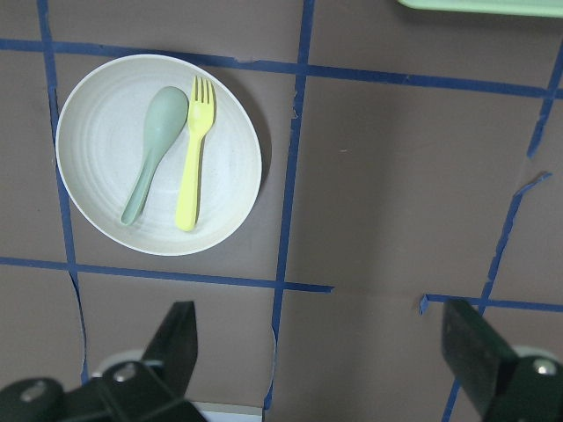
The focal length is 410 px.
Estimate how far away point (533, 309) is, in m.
0.48
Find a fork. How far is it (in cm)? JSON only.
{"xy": [202, 97], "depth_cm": 38.7}
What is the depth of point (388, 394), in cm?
53.0
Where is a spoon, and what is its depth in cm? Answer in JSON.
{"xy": [167, 113], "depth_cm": 39.5}
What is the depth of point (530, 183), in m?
0.42
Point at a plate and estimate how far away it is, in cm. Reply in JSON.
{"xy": [104, 110], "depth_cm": 39.9}
